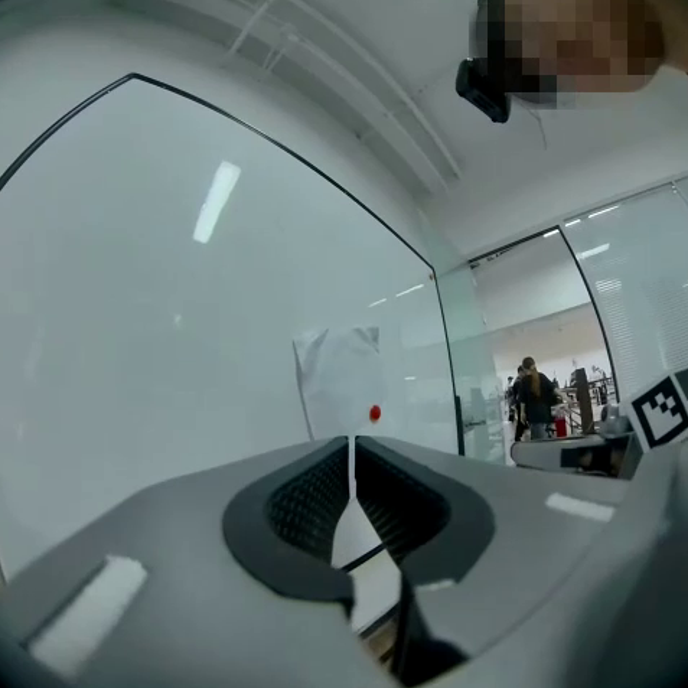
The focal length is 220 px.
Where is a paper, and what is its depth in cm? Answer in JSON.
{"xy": [338, 378], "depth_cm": 37.7}
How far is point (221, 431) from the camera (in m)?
0.22
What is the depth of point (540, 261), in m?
2.31
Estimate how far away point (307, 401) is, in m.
0.32
